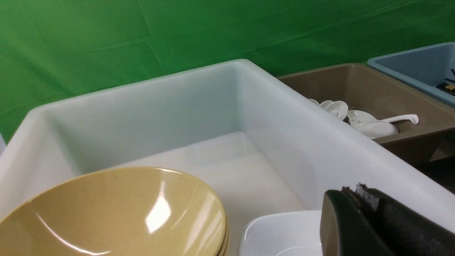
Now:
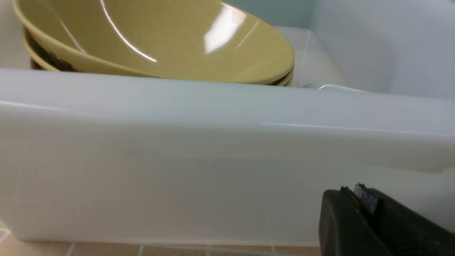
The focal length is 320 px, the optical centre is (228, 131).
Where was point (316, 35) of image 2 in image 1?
[249, 137]
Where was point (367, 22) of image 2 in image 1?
[280, 132]
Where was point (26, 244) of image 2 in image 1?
out of view
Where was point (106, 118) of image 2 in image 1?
out of view
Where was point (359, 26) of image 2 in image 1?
[276, 134]
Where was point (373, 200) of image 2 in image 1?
on the gripper
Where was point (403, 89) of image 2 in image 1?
[326, 192]
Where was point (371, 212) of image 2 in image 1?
on the gripper
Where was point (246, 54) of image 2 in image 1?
[187, 214]
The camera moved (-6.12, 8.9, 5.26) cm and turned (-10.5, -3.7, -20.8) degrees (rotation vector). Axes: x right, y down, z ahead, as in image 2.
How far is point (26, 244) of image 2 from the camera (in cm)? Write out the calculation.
In image 1: out of view, so can't triangulate
Depth ≈ 23.1 cm
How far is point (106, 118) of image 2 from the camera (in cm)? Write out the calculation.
In image 1: out of view, so can't triangulate
Depth ≈ 12.6 cm
